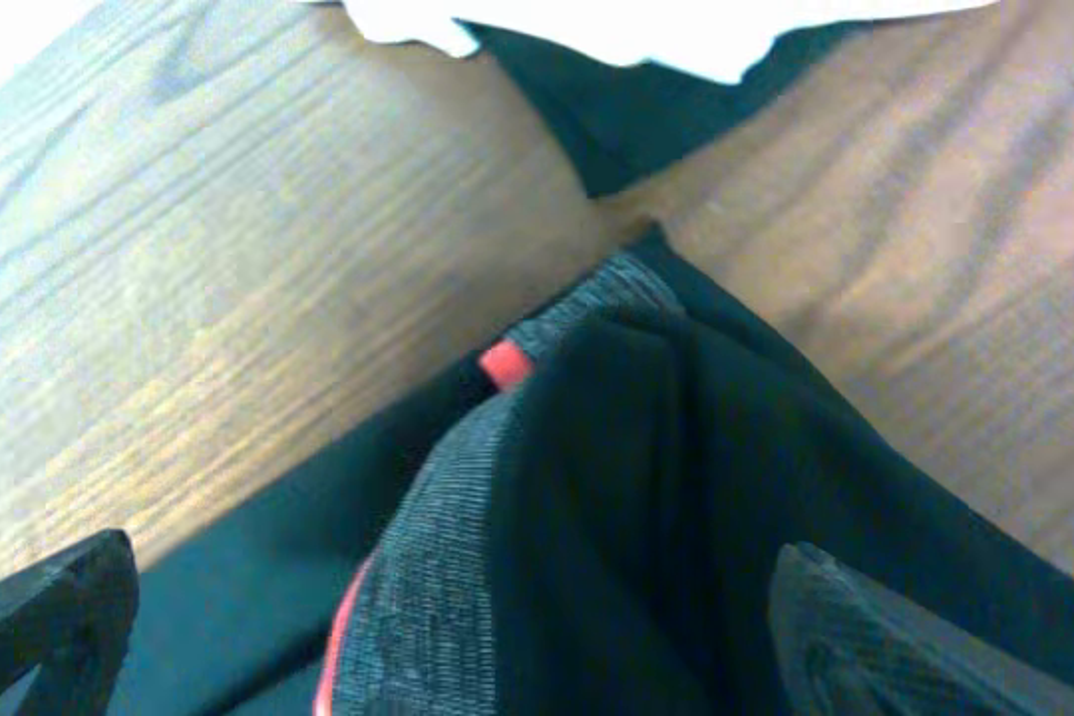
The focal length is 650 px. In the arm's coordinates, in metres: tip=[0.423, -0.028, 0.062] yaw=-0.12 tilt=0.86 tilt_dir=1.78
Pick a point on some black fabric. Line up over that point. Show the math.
Black fabric: pixel (629, 116)
Going straight down, the gripper lands at: (521, 596)
Error right in the image ≈ 0.030 m
Error up in the image ≈ 0.128 m
Image right, in the arm's axes = (cos(yaw), sin(yaw)) = (cos(-0.12), sin(-0.12)) = (0.993, -0.120)
Image up, in the arm's axes = (-sin(yaw), cos(yaw)) = (0.120, 0.993)
Move = error right × image right + error up × image up = 0.030 × (0.993, -0.120) + 0.128 × (0.120, 0.993) = (0.045, 0.124) m
New position = tip + move = (0.423, -0.028) + (0.045, 0.124) = (0.468, 0.096) m
Distance to move = √(0.045² + 0.124²) = 0.132 m
Lined up to begin with (within 0.02 m)? 0.132 ≥ 0.02, so no
